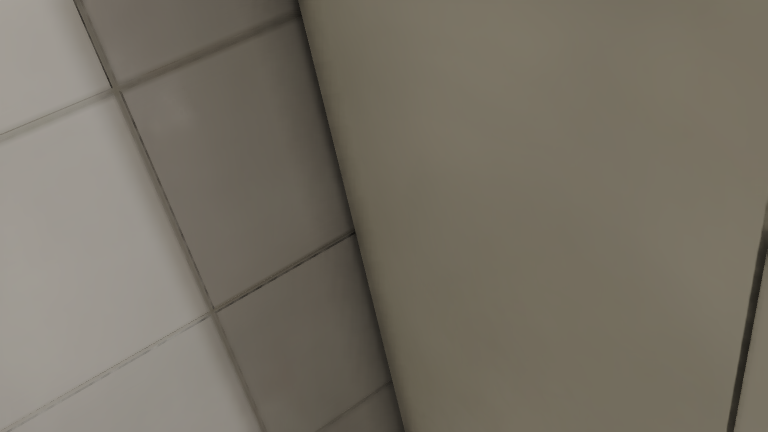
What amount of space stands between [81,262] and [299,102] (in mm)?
197

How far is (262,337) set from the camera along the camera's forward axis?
645 millimetres

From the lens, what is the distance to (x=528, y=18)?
1.098 feet

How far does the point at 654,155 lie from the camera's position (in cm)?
31.1

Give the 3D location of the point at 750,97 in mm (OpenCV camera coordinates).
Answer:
(129, -42, 259)

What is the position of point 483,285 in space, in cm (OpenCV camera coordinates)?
(6.7, 4.7, 49.7)

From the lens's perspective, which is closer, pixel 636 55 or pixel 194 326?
pixel 636 55

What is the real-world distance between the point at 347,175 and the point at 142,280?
180 mm

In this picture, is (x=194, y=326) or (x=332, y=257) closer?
(x=194, y=326)

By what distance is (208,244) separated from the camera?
57.2cm

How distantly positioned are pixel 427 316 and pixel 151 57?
0.960 ft

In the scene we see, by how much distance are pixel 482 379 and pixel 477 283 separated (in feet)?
0.357

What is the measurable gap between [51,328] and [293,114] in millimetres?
235

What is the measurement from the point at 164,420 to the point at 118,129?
26.4cm

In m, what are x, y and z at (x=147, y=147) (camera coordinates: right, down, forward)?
(-0.164, -0.047, 0.509)

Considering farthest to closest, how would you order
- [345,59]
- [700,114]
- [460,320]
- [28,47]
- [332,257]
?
[332,257] → [460,320] → [345,59] → [28,47] → [700,114]

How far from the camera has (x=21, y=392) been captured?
53.2cm

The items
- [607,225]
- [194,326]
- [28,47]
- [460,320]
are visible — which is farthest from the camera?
[194,326]

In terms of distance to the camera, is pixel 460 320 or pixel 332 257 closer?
pixel 460 320

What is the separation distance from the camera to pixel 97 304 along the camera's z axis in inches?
21.17

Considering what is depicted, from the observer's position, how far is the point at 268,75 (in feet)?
1.775

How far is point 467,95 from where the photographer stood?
1.328 ft

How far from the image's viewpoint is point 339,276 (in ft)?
2.195
